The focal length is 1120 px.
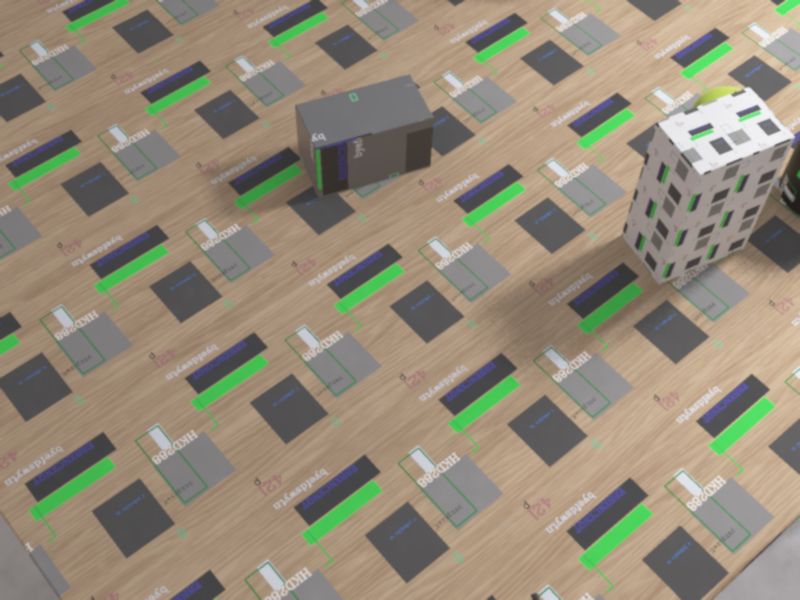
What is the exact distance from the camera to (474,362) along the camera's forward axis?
1.015 meters

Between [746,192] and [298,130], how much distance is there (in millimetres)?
429

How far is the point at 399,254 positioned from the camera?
42.53 inches

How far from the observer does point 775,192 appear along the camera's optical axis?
113.4 centimetres

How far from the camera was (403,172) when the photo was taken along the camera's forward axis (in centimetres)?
113.3

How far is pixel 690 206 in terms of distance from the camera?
0.970 metres

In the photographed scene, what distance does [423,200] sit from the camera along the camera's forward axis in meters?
1.118

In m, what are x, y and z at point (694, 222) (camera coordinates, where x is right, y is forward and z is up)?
(0.262, 0.998, 0.069)

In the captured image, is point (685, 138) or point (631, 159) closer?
point (685, 138)

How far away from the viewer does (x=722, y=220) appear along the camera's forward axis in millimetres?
1021

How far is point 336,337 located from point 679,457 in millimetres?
321

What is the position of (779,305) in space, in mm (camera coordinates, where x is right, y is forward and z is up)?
(357, 1057, -5)

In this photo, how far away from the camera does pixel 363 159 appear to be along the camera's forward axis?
3.584 ft

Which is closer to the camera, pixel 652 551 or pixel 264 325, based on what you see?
pixel 652 551

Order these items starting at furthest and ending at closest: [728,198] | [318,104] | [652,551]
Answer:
[318,104], [728,198], [652,551]

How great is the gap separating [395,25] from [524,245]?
1.083 feet

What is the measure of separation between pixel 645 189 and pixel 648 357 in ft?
0.502
